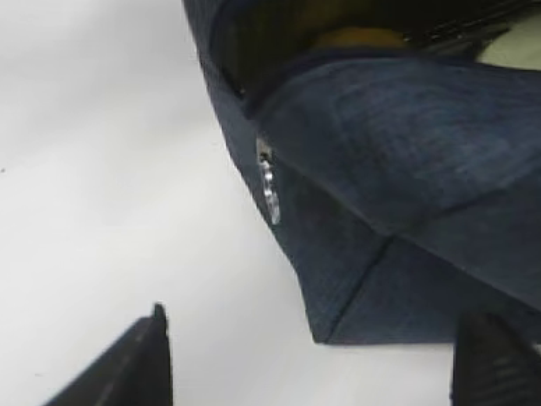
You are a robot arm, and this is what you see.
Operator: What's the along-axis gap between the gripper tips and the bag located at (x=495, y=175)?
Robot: About 3.0 cm.
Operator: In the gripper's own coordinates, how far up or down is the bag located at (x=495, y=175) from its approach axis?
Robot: Up by 2.3 cm.
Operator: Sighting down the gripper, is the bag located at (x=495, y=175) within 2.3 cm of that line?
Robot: no
